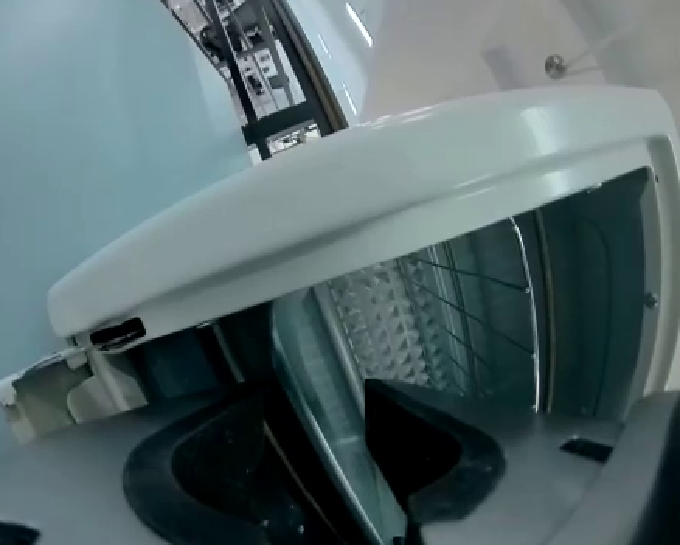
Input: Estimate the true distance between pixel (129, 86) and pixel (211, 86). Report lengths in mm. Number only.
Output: 328
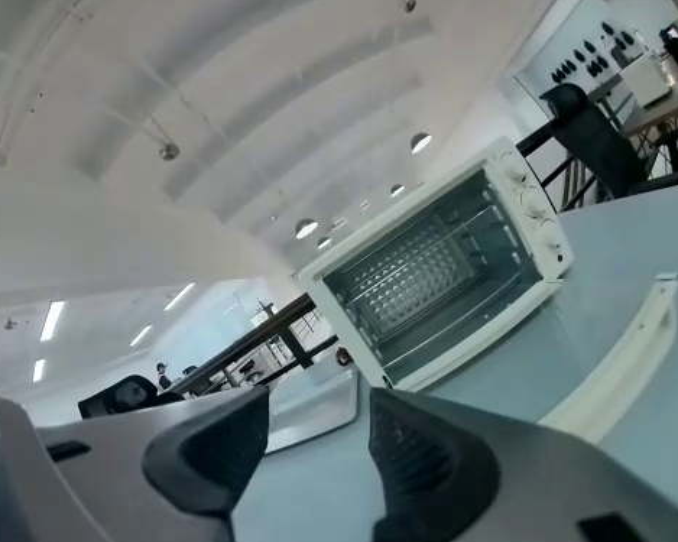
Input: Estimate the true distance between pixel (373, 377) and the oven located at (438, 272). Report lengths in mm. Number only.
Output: 351
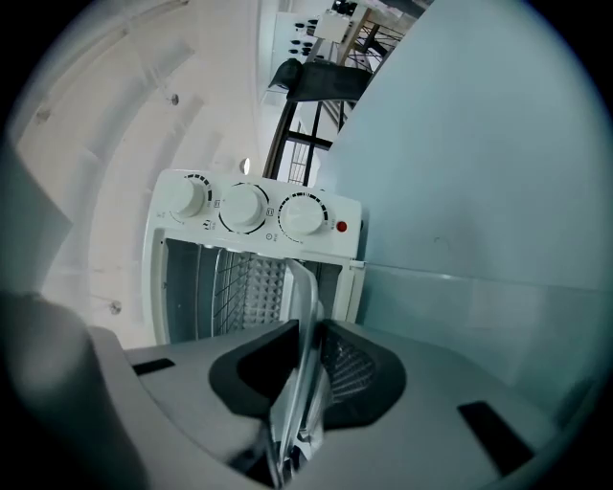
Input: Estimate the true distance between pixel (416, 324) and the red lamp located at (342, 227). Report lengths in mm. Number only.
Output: 115
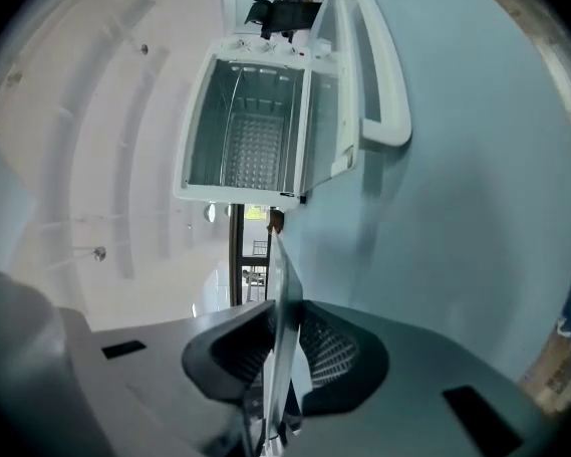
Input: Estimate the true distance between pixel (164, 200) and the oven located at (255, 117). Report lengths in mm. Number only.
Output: 4159
